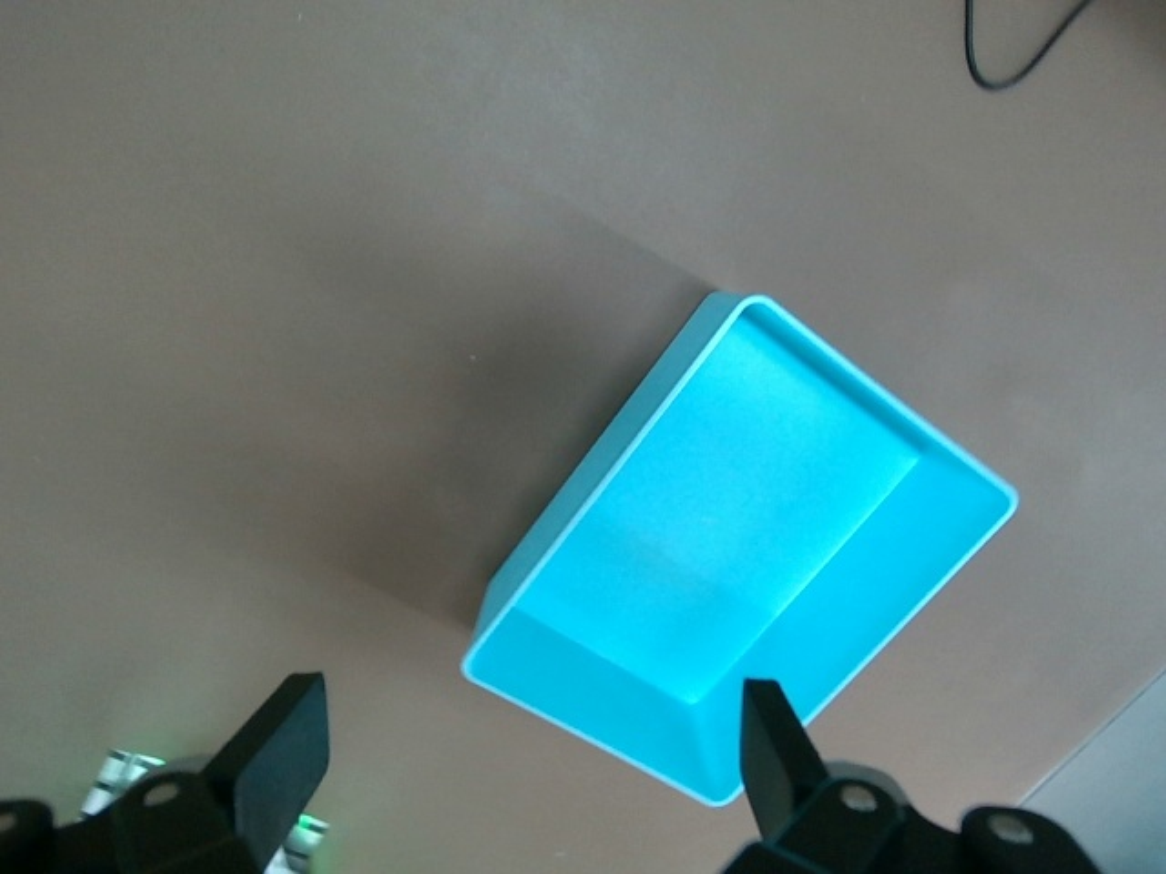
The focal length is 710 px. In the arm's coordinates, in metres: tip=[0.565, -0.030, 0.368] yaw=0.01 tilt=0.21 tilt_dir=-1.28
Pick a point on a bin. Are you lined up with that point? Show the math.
Bin: pixel (747, 548)
Where the gripper would land: (536, 361)
Error right in the picture ≈ 0.166 m
Error up in the picture ≈ -0.160 m
Picture right, in the arm's axes = (cos(yaw), sin(yaw)) = (cos(0.01), sin(0.01)) = (1.000, 0.010)
Picture up, in the arm's axes = (-sin(yaw), cos(yaw)) = (-0.010, 1.000)
Move = error right × picture right + error up × picture up = 0.166 × (1.000, 0.010) + (-0.160) × (-0.010, 1.000) = (0.168, -0.158) m
New position = tip + move = (0.565, -0.030) + (0.168, -0.158) = (0.733, -0.188) m
Distance to move = √(0.168² + (-0.158)²) = 0.231 m
Lined up (within 0.02 m)? 0.231 ≥ 0.02, so no
